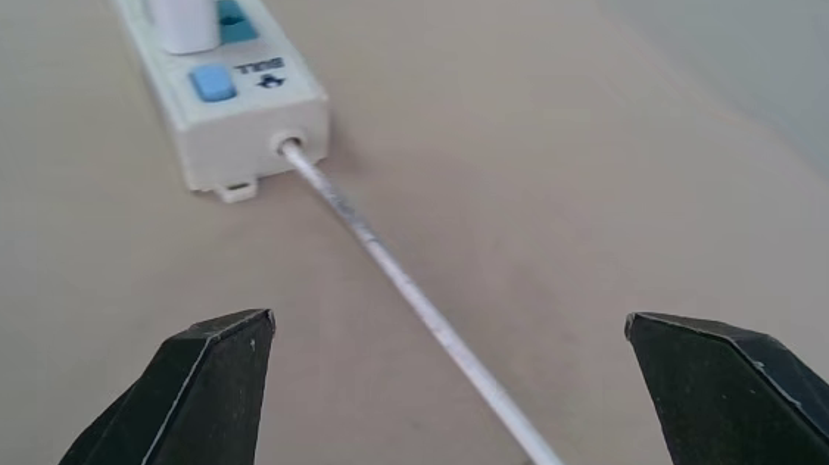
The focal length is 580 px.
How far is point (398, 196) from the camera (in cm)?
24.5
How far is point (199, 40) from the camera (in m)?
0.224
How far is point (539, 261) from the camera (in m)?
0.235
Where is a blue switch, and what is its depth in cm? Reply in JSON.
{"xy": [212, 80], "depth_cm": 21.4}
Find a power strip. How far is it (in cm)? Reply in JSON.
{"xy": [245, 96], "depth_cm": 21.6}
